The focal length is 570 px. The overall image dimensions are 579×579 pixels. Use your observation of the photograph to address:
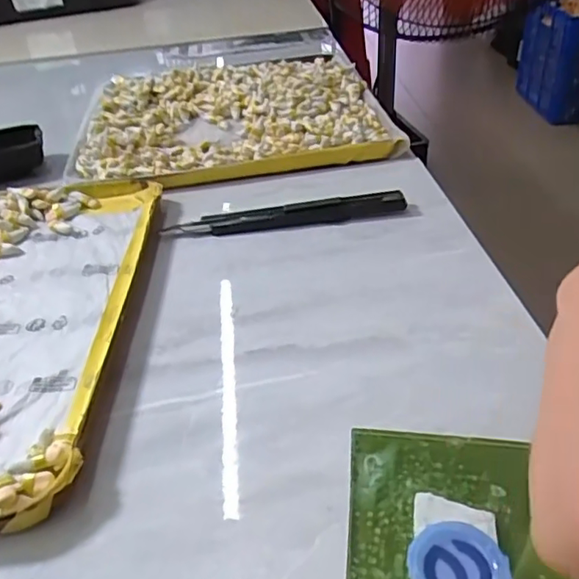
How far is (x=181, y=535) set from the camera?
0.188 m

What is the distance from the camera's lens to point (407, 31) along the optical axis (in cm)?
77.4

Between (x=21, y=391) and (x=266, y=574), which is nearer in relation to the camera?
(x=266, y=574)

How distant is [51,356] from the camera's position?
260 mm

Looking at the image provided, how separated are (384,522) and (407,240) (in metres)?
0.174

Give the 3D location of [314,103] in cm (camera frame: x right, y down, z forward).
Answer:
(2.1, -15.2, 46.1)

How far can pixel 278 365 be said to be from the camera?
24.8cm

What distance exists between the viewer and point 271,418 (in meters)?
0.225

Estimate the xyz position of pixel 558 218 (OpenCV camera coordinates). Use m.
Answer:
(0.934, -0.246, 1.968)

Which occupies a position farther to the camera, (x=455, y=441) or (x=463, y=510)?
(x=455, y=441)

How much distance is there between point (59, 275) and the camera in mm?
309

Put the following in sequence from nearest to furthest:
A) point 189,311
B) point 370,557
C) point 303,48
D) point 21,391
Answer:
point 370,557 → point 21,391 → point 189,311 → point 303,48

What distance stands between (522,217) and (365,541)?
6.538 feet

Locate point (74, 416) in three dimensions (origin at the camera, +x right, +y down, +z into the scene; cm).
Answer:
(-8.5, 5.1, 22.5)

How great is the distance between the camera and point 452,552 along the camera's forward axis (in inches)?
6.62

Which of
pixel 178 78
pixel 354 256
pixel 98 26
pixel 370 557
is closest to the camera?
pixel 370 557

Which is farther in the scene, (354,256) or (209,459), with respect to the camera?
(354,256)

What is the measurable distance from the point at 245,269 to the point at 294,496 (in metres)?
0.142

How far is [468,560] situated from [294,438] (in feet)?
0.246

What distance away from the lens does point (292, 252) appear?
317 millimetres

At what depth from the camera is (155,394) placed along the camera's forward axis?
0.240 metres

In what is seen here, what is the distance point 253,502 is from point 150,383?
0.076 m
